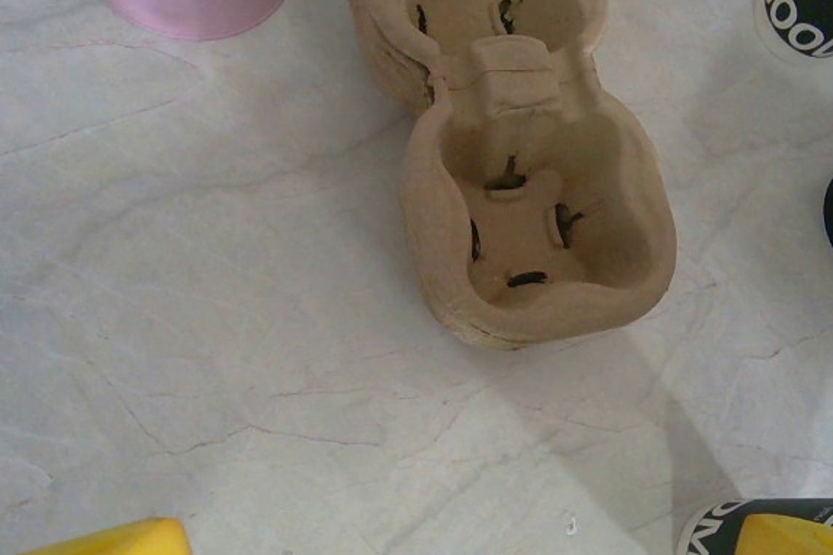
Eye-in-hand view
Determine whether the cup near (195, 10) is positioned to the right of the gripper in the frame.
nope
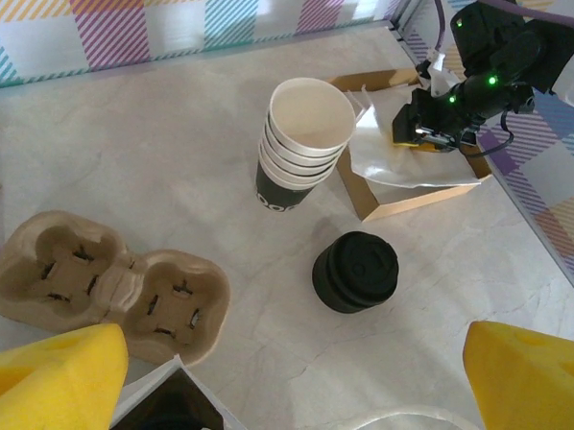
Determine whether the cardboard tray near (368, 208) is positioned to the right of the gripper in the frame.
yep
